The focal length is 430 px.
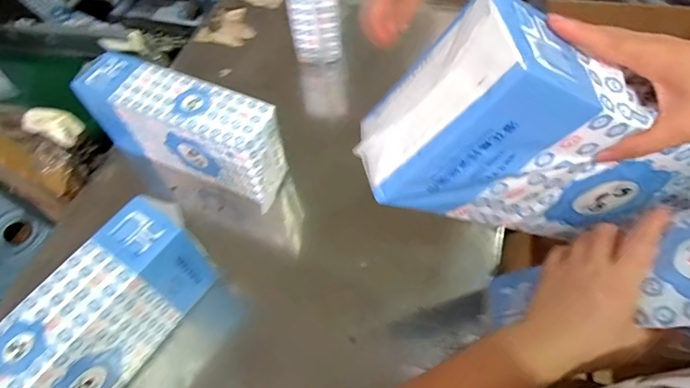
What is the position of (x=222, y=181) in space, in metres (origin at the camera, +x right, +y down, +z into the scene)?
(-0.210, -0.022, 0.737)

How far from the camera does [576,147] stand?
0.32 m

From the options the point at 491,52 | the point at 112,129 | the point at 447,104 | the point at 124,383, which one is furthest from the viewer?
the point at 112,129

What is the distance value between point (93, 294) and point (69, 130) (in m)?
0.40

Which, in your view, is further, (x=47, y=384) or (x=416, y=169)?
(x=47, y=384)

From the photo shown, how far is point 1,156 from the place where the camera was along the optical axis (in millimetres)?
893

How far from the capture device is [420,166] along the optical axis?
1.068ft

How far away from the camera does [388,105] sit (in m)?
0.36

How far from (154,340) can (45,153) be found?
0.43 metres

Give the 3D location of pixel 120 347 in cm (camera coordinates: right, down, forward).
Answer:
(-28.5, 19.5, 54.6)

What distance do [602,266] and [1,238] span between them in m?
1.67

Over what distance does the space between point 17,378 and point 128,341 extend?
0.399 ft

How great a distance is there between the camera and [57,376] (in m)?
0.48

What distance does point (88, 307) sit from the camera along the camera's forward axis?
49.0cm

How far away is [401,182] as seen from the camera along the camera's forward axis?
0.34 m

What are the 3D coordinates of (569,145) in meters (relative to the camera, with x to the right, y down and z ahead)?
(0.162, -0.035, 0.312)

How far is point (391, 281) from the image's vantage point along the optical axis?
2.113 feet

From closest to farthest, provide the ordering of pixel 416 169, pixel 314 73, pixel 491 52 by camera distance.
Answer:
1. pixel 491 52
2. pixel 416 169
3. pixel 314 73

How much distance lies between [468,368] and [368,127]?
0.693 ft

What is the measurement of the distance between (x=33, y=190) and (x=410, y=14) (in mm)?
864

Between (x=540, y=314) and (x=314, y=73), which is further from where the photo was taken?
(x=314, y=73)

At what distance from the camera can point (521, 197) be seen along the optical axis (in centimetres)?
37.6

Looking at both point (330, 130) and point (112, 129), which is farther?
point (330, 130)
